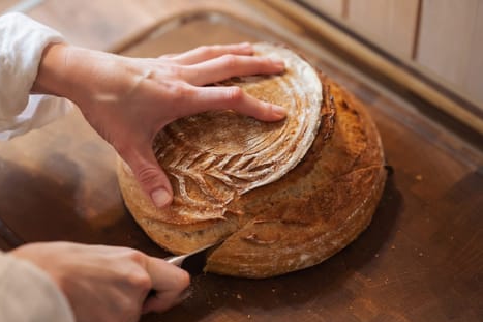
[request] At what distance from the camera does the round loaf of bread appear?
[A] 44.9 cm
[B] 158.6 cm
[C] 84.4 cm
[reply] [C] 84.4 cm
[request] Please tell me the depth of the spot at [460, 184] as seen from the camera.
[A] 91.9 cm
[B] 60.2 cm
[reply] [A] 91.9 cm
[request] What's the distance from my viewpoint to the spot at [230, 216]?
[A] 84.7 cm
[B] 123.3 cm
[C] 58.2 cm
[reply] [A] 84.7 cm
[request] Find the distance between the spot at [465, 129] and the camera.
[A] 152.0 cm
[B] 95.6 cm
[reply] [B] 95.6 cm
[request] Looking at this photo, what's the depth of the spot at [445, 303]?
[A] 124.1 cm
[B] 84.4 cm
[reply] [B] 84.4 cm
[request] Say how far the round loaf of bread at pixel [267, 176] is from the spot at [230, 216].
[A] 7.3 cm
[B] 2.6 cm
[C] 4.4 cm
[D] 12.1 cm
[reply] [C] 4.4 cm
